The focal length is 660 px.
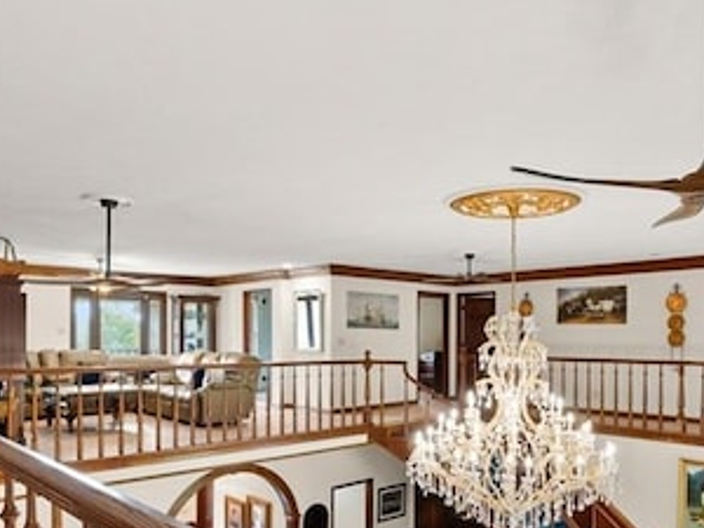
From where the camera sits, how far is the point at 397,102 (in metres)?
2.81

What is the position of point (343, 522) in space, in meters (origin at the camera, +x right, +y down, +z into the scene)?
(-0.09, 3.36, 8.32)

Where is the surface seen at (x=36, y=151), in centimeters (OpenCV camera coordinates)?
(-171, -60, 370)

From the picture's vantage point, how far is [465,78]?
2551 mm

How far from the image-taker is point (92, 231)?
6512 mm

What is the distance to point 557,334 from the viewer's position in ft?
31.9

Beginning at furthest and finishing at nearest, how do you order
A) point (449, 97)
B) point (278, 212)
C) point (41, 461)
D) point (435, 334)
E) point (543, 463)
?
point (435, 334)
point (278, 212)
point (543, 463)
point (449, 97)
point (41, 461)

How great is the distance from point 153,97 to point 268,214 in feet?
8.41

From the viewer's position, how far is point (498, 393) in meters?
4.60

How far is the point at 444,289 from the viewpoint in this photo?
1107cm

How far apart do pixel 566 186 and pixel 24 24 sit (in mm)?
3161

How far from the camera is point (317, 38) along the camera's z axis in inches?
89.2

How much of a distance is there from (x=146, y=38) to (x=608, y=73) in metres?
1.66

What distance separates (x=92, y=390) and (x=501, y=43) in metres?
6.38

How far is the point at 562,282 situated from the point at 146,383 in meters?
6.00

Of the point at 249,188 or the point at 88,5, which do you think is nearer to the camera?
the point at 88,5

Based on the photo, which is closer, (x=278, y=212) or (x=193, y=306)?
(x=278, y=212)

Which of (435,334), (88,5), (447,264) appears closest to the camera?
(88,5)

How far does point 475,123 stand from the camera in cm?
304

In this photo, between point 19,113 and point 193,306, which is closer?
point 19,113

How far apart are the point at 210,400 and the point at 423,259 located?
3180 mm

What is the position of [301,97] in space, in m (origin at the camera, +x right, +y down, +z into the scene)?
(-0.20, -0.68, 2.79)

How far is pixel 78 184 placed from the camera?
4463 millimetres
